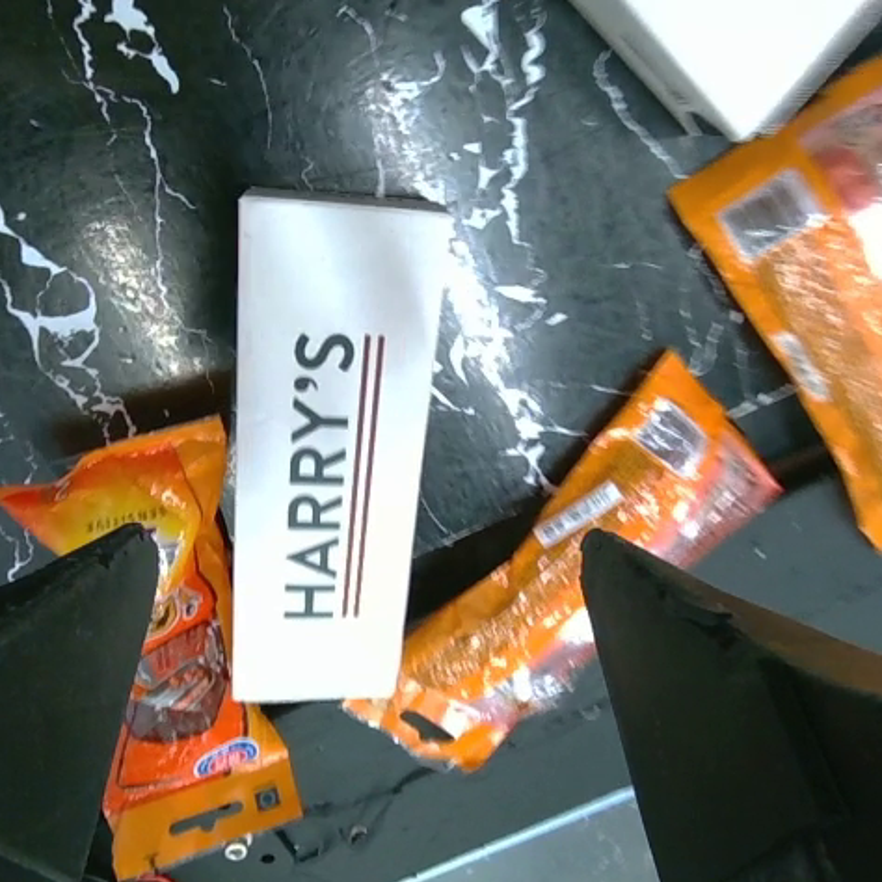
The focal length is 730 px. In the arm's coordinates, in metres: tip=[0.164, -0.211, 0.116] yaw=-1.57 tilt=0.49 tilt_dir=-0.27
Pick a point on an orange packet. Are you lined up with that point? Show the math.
Orange packet: at (200, 752)
Going straight down, the gripper lands at: (342, 429)
Error right in the picture ≈ -0.052 m
Error up in the picture ≈ -0.130 m
Picture right, in the arm's axes = (cos(yaw), sin(yaw)) = (cos(-1.57), sin(-1.57)) = (0.001, -1.000)
Picture up, in the arm's axes = (-sin(yaw), cos(yaw)) = (1.000, 0.001)
Move = error right × picture right + error up × picture up = -0.052 × (0.001, -1.000) + (-0.130) × (1.000, 0.001) = (-0.130, 0.052) m
Target = tip + move = (0.164, -0.211) + (-0.130, 0.052) = (0.034, -0.159) m
Distance to move = √((-0.130)² + 0.052²) = 0.140 m
Lined up (within 0.02 m)? 0.140 ≥ 0.02, so no
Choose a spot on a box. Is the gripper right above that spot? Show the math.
Box: at (339, 274)
Going straight down, the gripper lands at: (342, 429)
Error right in the picture ≈ 0.000 m
Error up in the picture ≈ 0.044 m
Picture right, in the arm's axes = (cos(yaw), sin(yaw)) = (cos(-1.57), sin(-1.57)) = (0.001, -1.000)
Picture up, in the arm's axes = (-sin(yaw), cos(yaw)) = (1.000, 0.001)
Move = error right × picture right + error up × picture up = 0.000 × (0.001, -1.000) + 0.044 × (1.000, 0.001) = (0.044, 0.000) m
Target = tip + move = (0.164, -0.211) + (0.044, 0.000) = (0.208, -0.211) m
Distance to move = √(0.044² + 0.000²) = 0.044 m
Lined up (within 0.02 m)? 0.044 ≥ 0.02, so no
